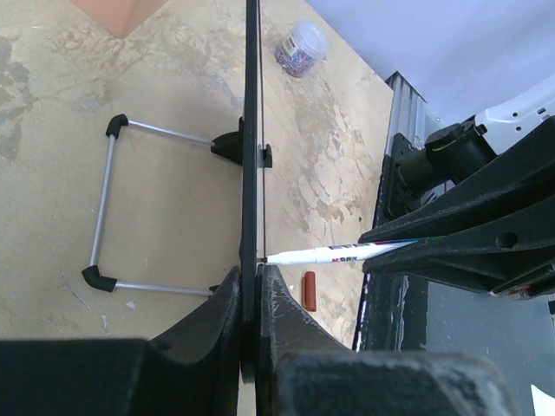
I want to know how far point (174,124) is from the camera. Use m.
0.382 m.

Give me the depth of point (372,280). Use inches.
18.5 in.

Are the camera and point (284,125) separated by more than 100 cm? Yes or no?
No.

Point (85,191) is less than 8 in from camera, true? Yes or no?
No.

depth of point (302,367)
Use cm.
3.3 cm.

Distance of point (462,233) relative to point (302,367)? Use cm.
18.5 cm.

